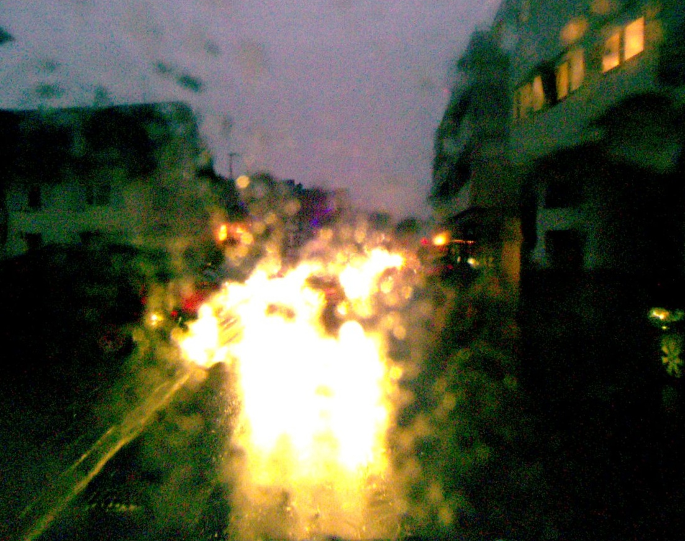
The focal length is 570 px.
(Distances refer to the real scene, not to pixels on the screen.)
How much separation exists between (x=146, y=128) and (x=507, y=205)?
19394 millimetres

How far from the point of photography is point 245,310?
1658cm

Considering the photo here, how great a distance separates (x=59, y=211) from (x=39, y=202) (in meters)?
2.32

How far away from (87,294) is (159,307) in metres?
1.06

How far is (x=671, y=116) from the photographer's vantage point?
1057 cm

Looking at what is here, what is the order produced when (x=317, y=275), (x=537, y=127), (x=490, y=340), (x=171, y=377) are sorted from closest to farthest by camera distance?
(x=171, y=377)
(x=490, y=340)
(x=317, y=275)
(x=537, y=127)

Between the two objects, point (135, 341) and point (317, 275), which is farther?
point (317, 275)

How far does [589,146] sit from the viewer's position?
13.9m

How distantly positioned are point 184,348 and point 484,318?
7910mm

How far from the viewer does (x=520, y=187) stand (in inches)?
927

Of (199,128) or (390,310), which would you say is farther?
(199,128)

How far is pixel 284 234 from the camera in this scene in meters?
52.7

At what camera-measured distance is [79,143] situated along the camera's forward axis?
29.7 metres

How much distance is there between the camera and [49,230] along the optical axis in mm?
28447

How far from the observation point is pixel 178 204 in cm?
3147

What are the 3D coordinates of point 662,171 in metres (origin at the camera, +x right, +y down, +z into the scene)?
(8.04, -2.51, 14.81)

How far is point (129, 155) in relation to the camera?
93.3 ft

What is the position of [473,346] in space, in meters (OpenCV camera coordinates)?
(2.30, 1.35, 10.36)

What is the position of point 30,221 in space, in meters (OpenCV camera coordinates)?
(-16.42, -2.57, 28.54)

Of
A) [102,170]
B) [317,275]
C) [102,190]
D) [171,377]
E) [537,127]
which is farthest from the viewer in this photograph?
[102,190]

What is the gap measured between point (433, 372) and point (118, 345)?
4.58 metres

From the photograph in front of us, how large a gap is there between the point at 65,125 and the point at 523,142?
25.8 meters

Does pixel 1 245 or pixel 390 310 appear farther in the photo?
pixel 1 245
